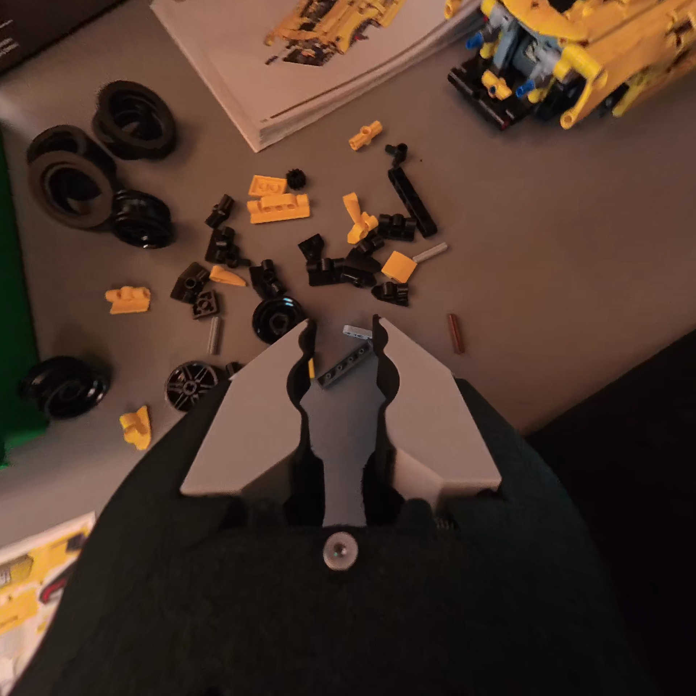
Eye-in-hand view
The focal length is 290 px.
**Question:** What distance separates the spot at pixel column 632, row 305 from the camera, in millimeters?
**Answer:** Roughly 172 mm from the viewpoint.

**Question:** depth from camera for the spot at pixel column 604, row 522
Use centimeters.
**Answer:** It's 13.0 cm away.

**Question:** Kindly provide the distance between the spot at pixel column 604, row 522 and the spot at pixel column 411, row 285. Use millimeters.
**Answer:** About 148 mm.

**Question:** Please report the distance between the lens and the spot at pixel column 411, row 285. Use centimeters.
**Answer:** The depth is 18.3 cm.

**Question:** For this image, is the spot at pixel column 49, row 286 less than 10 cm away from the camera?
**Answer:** no

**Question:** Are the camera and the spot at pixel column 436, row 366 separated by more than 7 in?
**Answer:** no

